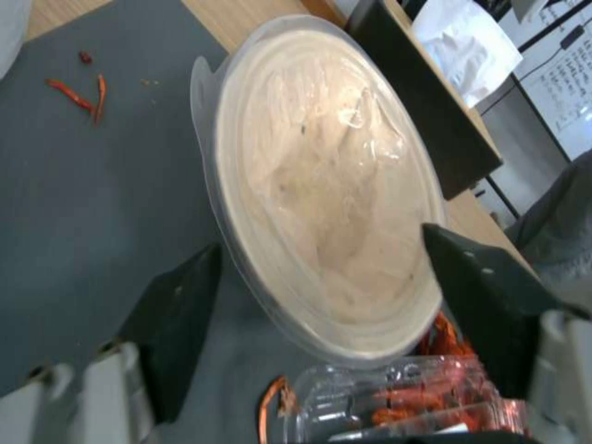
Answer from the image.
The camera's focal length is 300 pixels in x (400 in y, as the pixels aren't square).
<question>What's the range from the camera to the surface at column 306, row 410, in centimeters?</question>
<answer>17.4 cm</answer>
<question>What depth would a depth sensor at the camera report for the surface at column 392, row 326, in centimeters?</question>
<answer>16.4 cm</answer>
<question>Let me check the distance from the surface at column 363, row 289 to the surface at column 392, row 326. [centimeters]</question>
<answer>2.1 cm</answer>
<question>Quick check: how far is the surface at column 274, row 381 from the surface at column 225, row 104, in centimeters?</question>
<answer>12.7 cm</answer>
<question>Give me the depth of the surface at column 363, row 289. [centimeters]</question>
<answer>17.0 cm</answer>
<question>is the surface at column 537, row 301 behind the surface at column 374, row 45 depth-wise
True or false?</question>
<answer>false</answer>
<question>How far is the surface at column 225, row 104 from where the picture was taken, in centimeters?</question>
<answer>14.9 cm</answer>
